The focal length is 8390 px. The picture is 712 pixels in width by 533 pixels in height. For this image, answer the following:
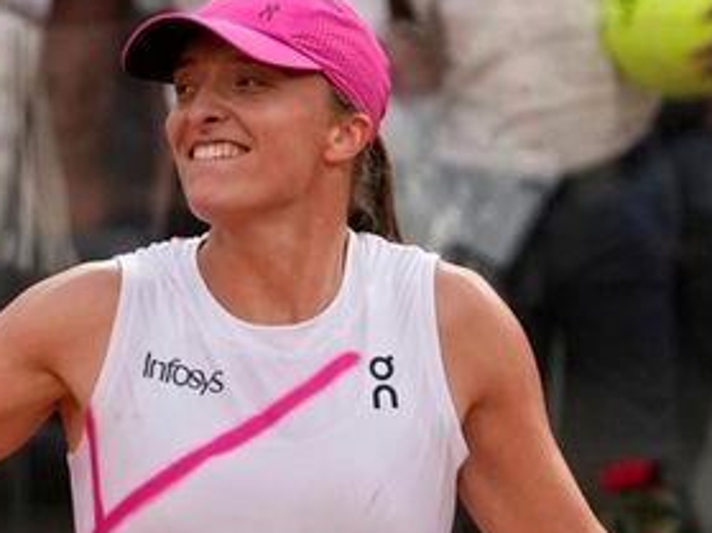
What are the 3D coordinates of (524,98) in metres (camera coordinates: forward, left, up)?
(18.93, -0.38, 0.38)

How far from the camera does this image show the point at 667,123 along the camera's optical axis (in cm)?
1903

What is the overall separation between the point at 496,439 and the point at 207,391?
0.49m

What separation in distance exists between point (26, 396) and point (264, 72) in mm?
579

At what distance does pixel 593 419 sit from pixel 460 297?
7759 mm

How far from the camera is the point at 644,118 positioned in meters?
19.0

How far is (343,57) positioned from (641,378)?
7.93 meters

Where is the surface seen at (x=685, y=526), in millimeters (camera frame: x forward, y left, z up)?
(19157, -751, -594)

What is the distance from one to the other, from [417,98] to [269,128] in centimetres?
793

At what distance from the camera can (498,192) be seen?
19.0 m

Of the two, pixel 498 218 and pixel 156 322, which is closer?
pixel 156 322

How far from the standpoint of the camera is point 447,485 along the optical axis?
11.3 meters

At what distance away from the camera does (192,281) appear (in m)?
11.3

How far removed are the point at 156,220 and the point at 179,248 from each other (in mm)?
7852

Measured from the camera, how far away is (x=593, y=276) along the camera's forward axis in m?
19.1

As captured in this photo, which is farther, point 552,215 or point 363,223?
point 552,215

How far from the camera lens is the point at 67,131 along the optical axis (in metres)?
19.3

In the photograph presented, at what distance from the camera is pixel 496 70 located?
62.2 ft

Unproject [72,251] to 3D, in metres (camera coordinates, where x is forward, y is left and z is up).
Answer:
(19.30, 0.65, 0.04)

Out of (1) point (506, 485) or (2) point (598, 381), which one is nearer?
(1) point (506, 485)

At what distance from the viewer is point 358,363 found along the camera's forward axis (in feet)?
36.5
